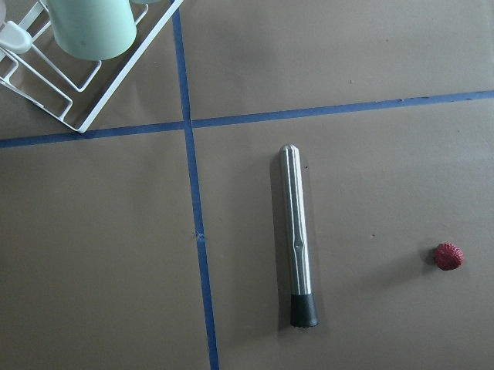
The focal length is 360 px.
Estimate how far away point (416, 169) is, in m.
0.444
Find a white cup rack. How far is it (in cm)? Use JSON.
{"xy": [74, 103], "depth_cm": 42.0}
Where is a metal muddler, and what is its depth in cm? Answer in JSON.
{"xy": [304, 312], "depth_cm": 40.1}
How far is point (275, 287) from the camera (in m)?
0.423
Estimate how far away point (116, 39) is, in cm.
33.0
